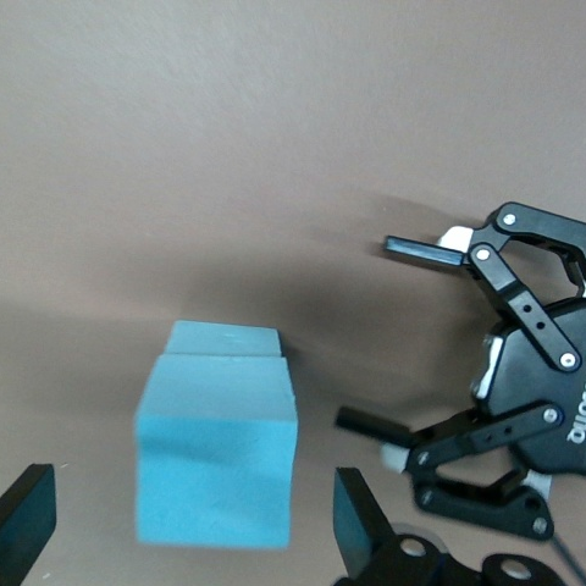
**Question:** Does the hand have to go higher or lower in its camera image to point at the light blue block @ (204,338)?
**Answer:** Move the hand up.

**Question:** Can you tell how far the light blue block @ (204,338) is from the camera?
**Answer:** I'd estimate 26.9 cm.

